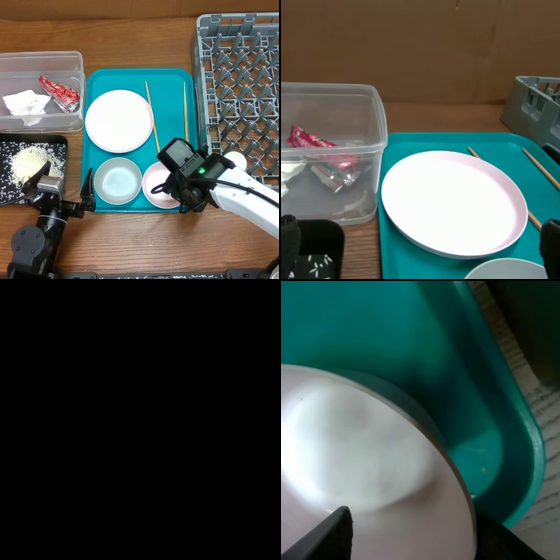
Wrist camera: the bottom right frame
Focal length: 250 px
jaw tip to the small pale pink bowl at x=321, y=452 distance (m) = 0.060
